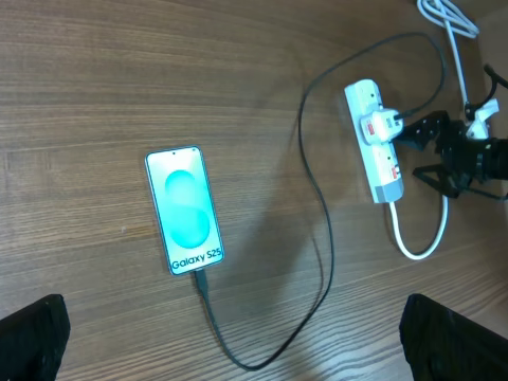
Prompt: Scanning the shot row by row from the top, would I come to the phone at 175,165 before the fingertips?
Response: Yes.

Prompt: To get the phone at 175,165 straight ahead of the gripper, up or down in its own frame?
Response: Down.

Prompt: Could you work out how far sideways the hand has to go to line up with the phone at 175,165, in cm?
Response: Left 7.5 centimeters.

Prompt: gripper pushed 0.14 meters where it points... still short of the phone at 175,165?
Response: Yes.

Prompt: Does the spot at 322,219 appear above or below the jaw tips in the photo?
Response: Above.

